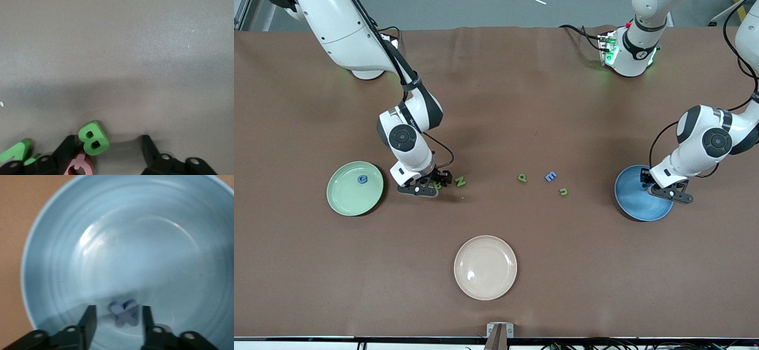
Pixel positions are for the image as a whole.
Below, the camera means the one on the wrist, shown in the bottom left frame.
For the arm to point straight at the blue letter at 123,312, its up/down shift in the gripper's own frame is 0.9 cm up.
Looking through the camera, the blue letter at 123,312 is about 16.5 cm away.
